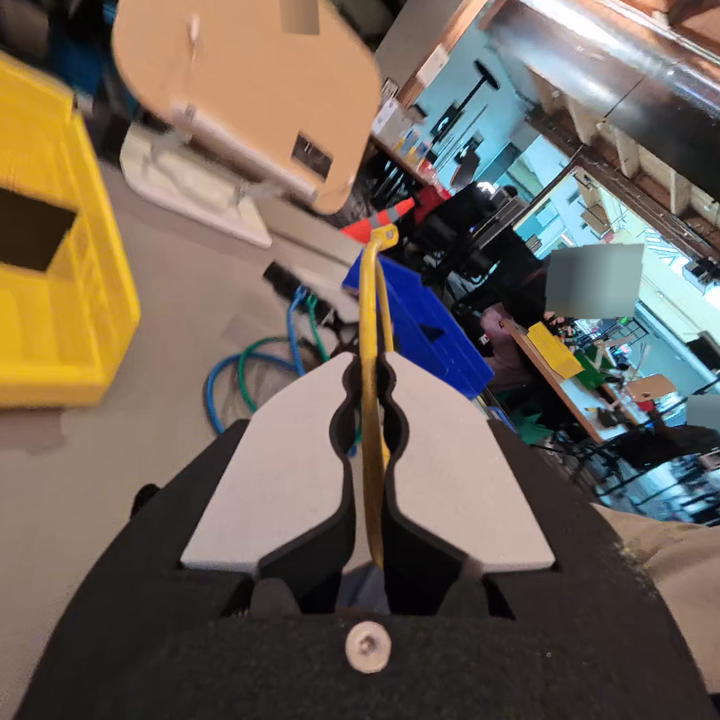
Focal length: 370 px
How far away does the point at (398, 366) sit from the point where this was shot? [centimetres]

11.5

Distance from camera: which is greater, the point at (31, 478) or the point at (155, 501)?

point at (31, 478)

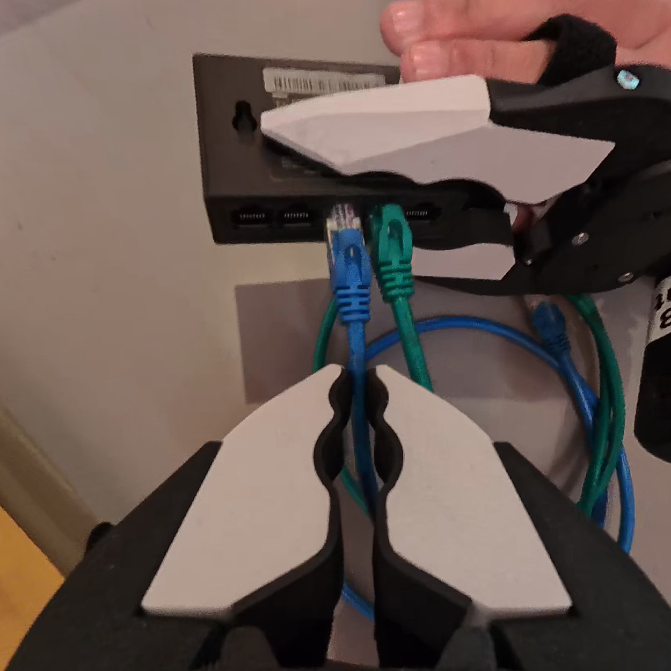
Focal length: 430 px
How far away does the point at (117, 153) sit from the point where this was shot? [centimetres]

25.7

Distance from camera: which is greater, the point at (616, 503) or the point at (509, 459)?

point at (616, 503)

